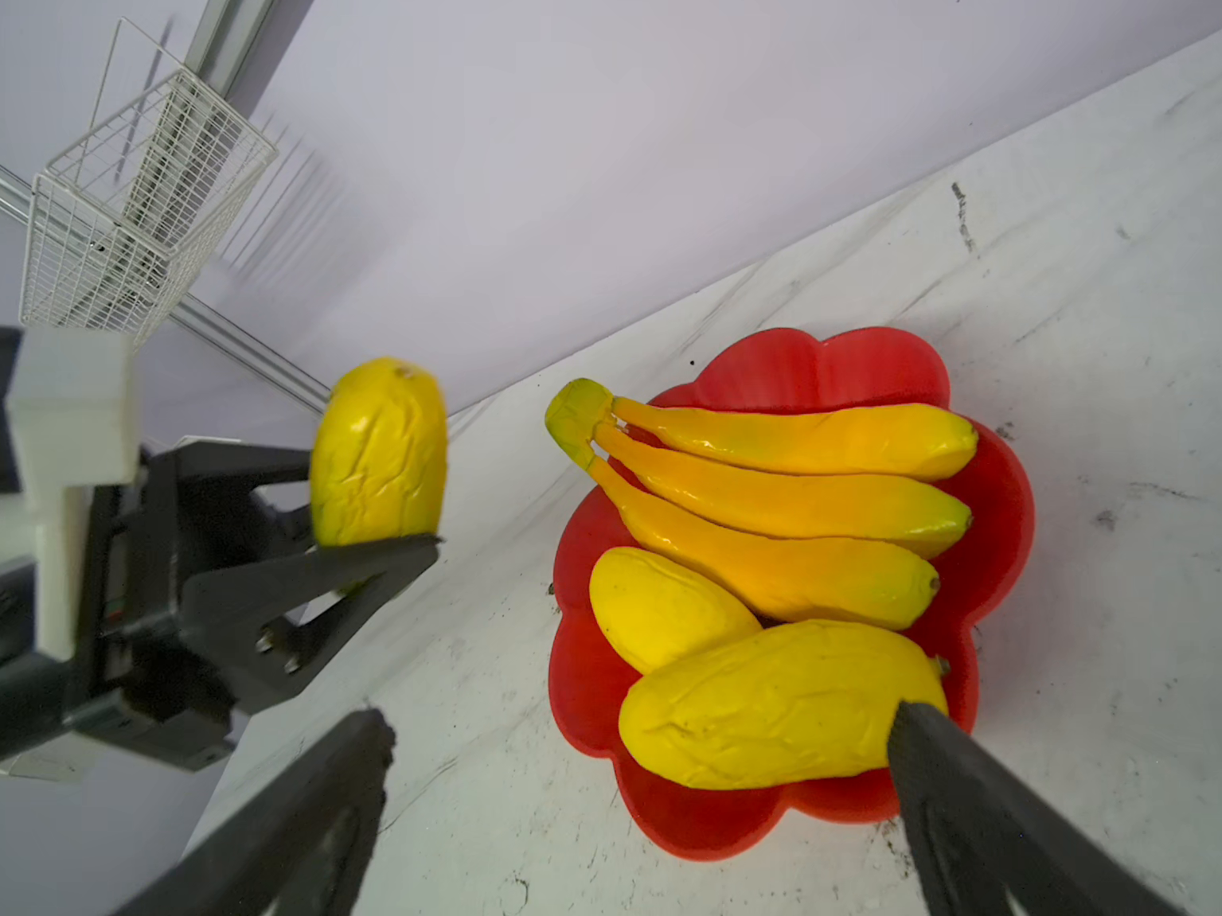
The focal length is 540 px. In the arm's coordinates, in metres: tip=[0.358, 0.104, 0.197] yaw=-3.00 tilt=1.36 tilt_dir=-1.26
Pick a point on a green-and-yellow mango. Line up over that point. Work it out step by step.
Green-and-yellow mango: pixel (378, 453)
Where the gripper would land: (945, 892)
Offset right in the image: about -0.085 m
Offset up in the image: about 0.097 m
Image right, in the arm's axes = (cos(yaw), sin(yaw)) = (cos(-3.00), sin(-3.00)) = (-0.990, -0.141)
Image up, in the arm's axes = (-sin(yaw), cos(yaw)) = (0.141, -0.990)
Move = offset right * image right + offset up * image up = -0.085 * (-0.990, -0.141) + 0.097 * (0.141, -0.990) = (0.098, -0.084) m
New position = tip + move = (0.358, 0.104) + (0.098, -0.084) = (0.456, 0.020) m
Length of the move = sqrt(0.098^2 + (-0.084)^2) = 0.129 m
Lined up already (within 0.02 m)? 0.129 >= 0.02, so no
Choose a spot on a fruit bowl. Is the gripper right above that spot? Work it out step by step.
Fruit bowl: pixel (830, 361)
Where the gripper would land: (945, 892)
Offset right in the image: about 0.043 m (as if seen from straight overhead; perspective puts the point's pixel left of the landing spot)
Offset up in the image: about 0.210 m
Image right, in the arm's axes = (cos(yaw), sin(yaw)) = (cos(-3.00), sin(-3.00)) = (-0.990, -0.141)
Image up, in the arm's axes = (-sin(yaw), cos(yaw)) = (0.141, -0.990)
Move = offset right * image right + offset up * image up = 0.043 * (-0.990, -0.141) + 0.210 * (0.141, -0.990) = (-0.013, -0.214) m
New position = tip + move = (0.358, 0.104) + (-0.013, -0.214) = (0.345, -0.110) m
Length of the move = sqrt((-0.013)^2 + (-0.214)^2) = 0.214 m
Lined up (within 0.02 m)? 0.214 >= 0.02, so no
